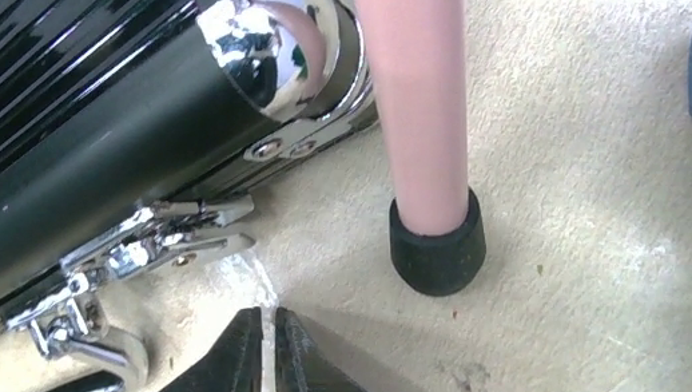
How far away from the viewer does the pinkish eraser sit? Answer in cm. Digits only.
not visible

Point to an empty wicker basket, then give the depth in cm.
not visible

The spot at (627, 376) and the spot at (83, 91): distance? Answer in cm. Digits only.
12.3

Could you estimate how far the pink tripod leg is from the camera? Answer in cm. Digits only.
8.1

